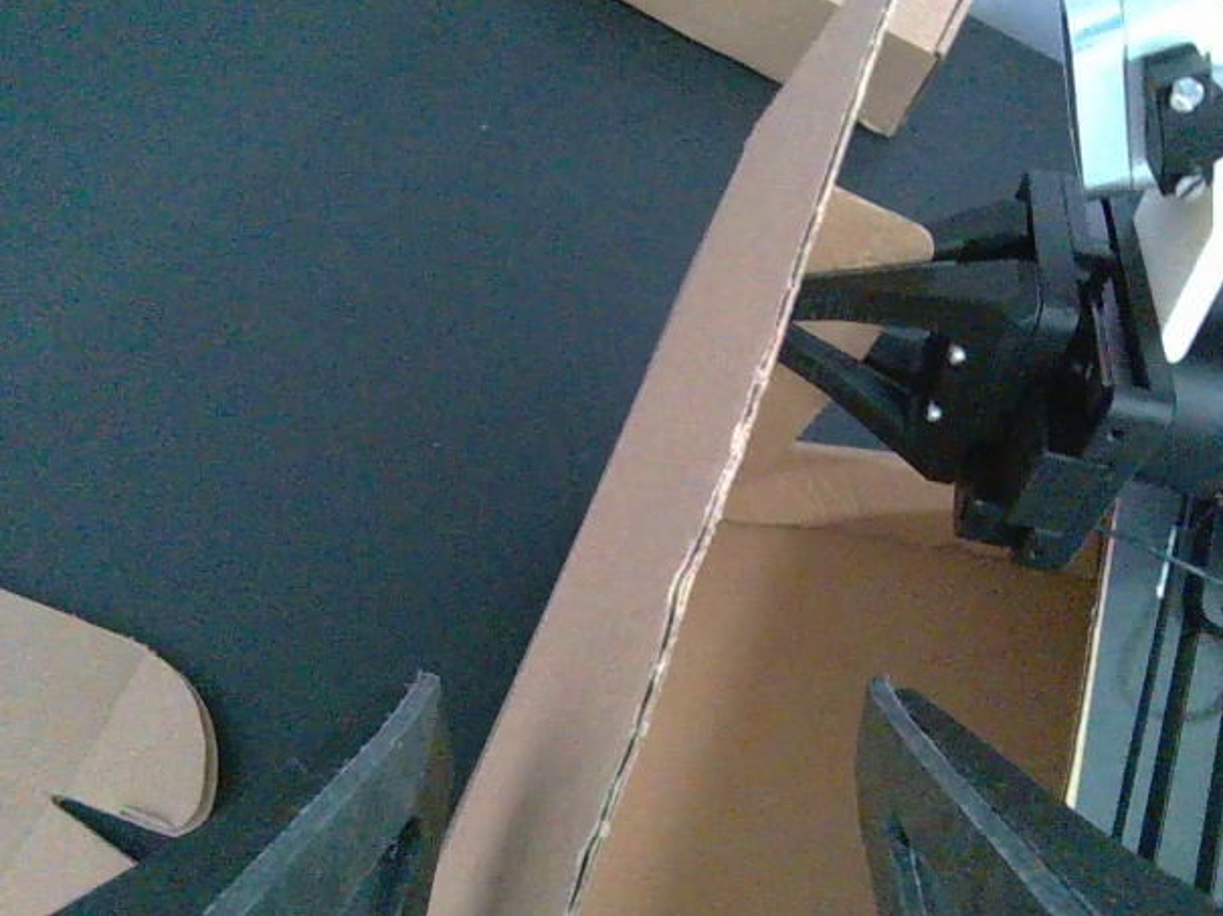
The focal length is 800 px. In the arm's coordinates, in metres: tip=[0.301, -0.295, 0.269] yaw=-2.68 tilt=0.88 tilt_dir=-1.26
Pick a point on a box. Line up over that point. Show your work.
Box: pixel (662, 783)
Where the gripper would land: (549, 782)
Gap right in the image ~ 0.047 m
Gap up in the image ~ -0.001 m
Image right, in the arm's axes = (cos(yaw), sin(yaw)) = (cos(-2.68), sin(-2.68)) = (-0.895, -0.445)
Image up, in the arm's axes = (-sin(yaw), cos(yaw)) = (0.445, -0.895)
Move = gap right * image right + gap up * image up = 0.047 * (-0.895, -0.445) + (-0.001) * (0.445, -0.895) = (-0.043, -0.020) m
Target = tip + move = (0.301, -0.295) + (-0.043, -0.020) = (0.258, -0.315) m
Length of the move = sqrt((-0.043)**2 + (-0.020)**2) = 0.047 m
Lined up before the move (within 0.02 m)? 0.047 >= 0.02, so no
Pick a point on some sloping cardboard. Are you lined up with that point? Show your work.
Sloping cardboard: pixel (106, 730)
Where the gripper would land: (549, 782)
Gap right in the image ~ -0.171 m
Gap up in the image ~ 0.015 m
Image right, in the arm's axes = (cos(yaw), sin(yaw)) = (cos(-2.68), sin(-2.68)) = (-0.895, -0.445)
Image up, in the arm's axes = (-sin(yaw), cos(yaw)) = (0.445, -0.895)
Move = gap right * image right + gap up * image up = -0.171 * (-0.895, -0.445) + 0.015 * (0.445, -0.895) = (0.160, 0.063) m
Target = tip + move = (0.301, -0.295) + (0.160, 0.063) = (0.461, -0.232) m
Length of the move = sqrt(0.160**2 + 0.063**2) = 0.172 m
Lined up (within 0.02 m)? 0.172 >= 0.02, so no
